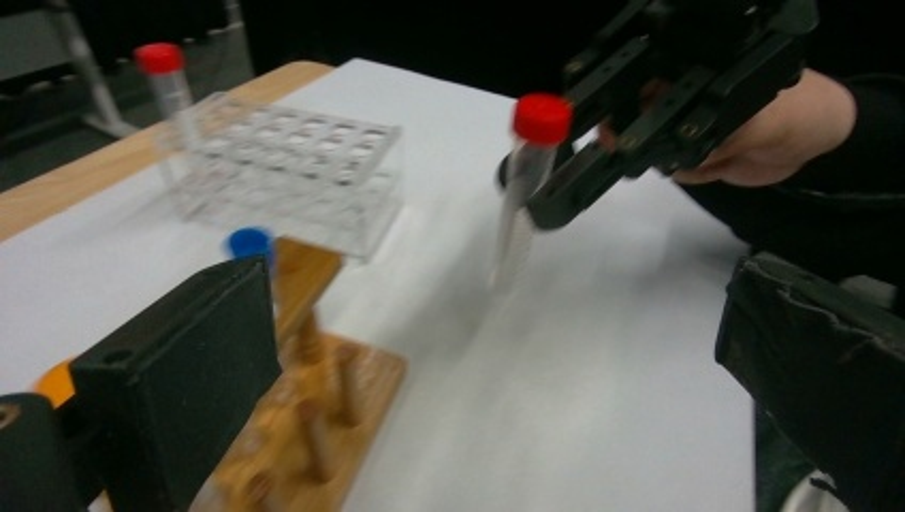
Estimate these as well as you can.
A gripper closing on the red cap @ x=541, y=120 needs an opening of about 2 cm.
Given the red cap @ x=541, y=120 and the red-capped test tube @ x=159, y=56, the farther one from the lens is the red-capped test tube.
